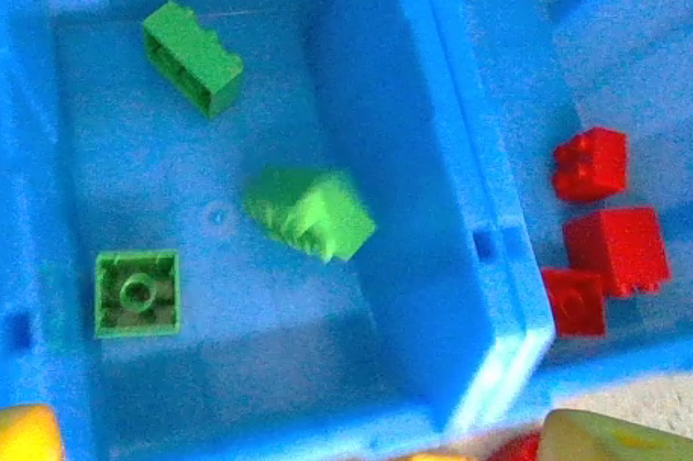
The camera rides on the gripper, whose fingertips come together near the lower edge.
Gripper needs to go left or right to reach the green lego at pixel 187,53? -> Left.
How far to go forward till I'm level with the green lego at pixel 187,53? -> 0.208 m.
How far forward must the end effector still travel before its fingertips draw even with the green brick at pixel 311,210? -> 0.133 m.
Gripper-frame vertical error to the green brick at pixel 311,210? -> Down 0.024 m.
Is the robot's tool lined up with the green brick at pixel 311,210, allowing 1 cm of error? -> No.
